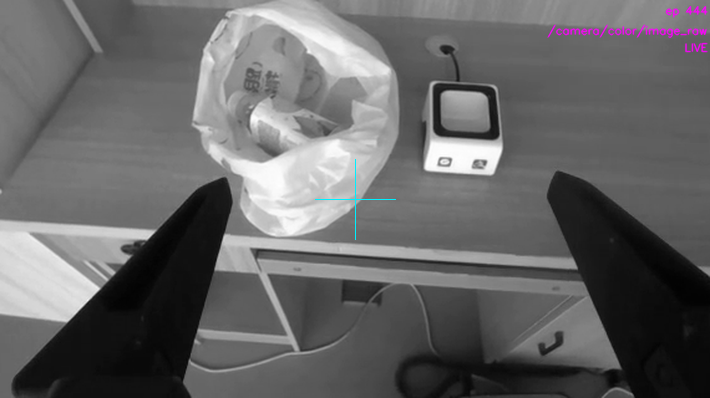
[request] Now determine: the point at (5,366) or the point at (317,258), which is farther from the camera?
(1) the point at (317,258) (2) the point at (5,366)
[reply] 2
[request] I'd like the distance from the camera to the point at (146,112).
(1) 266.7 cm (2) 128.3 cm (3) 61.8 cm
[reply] 3
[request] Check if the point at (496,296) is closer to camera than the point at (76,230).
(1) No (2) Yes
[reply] 1
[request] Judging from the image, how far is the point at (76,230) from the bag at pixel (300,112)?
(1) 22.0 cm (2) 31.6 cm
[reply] 2
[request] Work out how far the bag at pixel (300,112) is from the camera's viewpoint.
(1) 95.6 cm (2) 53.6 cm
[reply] 2
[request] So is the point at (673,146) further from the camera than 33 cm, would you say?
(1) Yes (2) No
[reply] 1
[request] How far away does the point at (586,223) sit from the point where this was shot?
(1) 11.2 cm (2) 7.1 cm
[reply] 1
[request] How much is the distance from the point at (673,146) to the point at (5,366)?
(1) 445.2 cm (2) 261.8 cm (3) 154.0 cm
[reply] 3
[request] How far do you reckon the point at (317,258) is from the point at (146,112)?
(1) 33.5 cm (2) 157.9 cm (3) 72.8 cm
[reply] 1
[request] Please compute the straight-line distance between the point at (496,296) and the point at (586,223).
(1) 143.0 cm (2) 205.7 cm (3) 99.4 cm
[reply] 3
